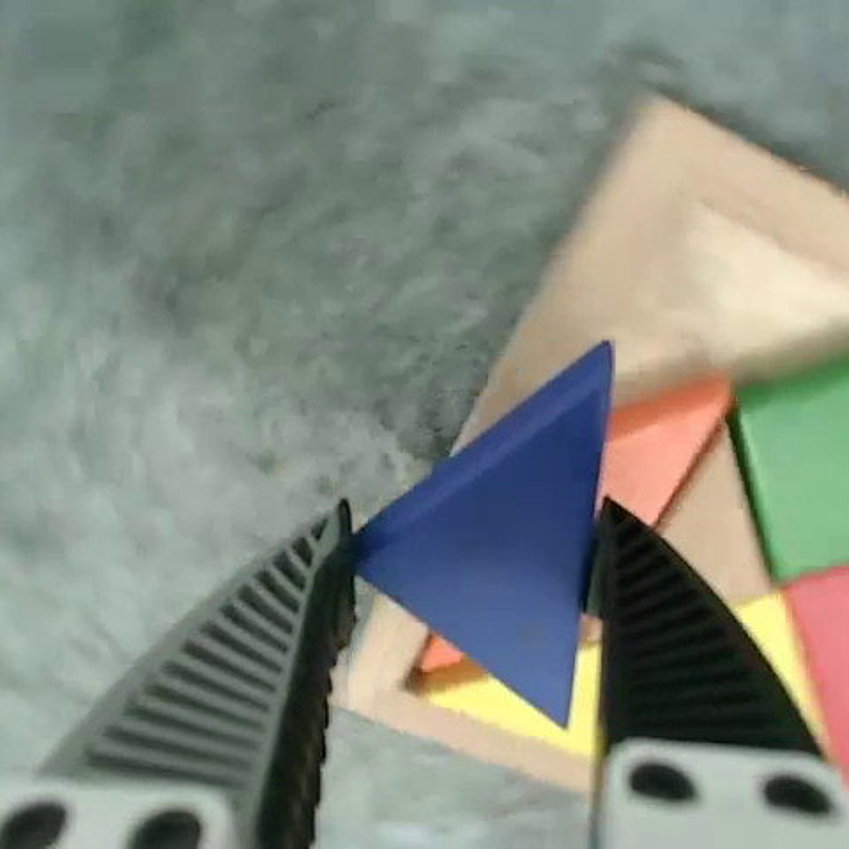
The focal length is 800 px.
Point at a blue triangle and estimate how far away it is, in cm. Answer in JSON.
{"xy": [481, 549], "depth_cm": 11.5}
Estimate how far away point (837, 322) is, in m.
0.132
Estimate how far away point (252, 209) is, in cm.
12.7
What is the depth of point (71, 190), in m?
0.126
